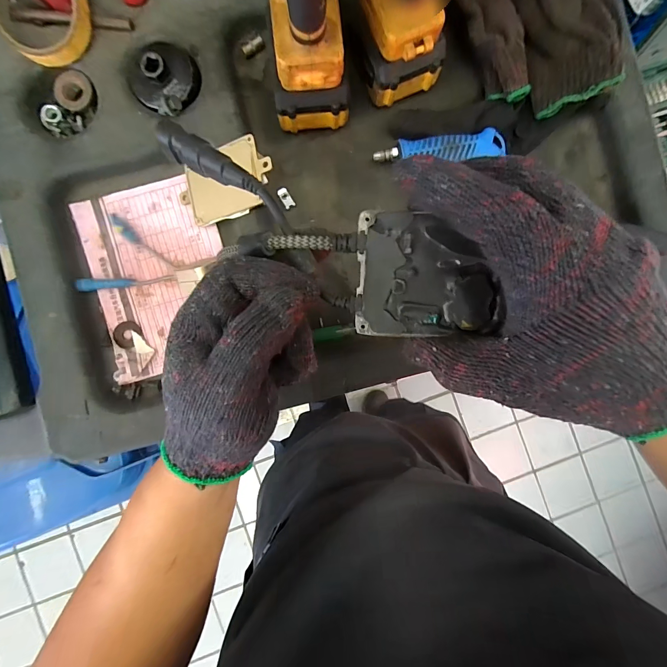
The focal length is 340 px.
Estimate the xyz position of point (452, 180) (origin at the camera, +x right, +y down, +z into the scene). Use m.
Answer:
(0.049, -0.063, 0.138)

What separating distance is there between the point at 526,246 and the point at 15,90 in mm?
516

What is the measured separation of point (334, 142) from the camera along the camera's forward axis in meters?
0.39

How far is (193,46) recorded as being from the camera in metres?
0.36

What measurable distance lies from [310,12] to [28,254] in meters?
0.35

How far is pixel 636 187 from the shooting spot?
37.4 cm

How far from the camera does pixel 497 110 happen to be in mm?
372

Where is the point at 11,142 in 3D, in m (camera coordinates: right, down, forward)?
(-0.332, -0.196, 0.348)

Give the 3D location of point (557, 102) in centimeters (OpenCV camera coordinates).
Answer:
(23.5, -24.2, 35.5)

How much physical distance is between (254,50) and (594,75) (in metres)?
0.35

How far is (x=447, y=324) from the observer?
0.622ft

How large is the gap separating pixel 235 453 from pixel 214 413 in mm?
32

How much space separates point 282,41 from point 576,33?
0.28 metres

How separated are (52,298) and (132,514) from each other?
25.8 cm

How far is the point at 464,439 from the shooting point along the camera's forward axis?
1.816 ft

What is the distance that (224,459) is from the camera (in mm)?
193

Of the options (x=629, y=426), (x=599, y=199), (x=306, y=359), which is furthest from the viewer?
(x=599, y=199)

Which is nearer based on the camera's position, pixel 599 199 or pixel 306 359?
pixel 306 359

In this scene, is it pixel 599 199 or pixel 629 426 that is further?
pixel 599 199

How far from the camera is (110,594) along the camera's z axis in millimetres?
209

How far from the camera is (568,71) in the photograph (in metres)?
0.34

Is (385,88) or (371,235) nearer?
(371,235)

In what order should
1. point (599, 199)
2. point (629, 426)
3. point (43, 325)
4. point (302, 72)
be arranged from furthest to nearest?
point (599, 199), point (43, 325), point (302, 72), point (629, 426)
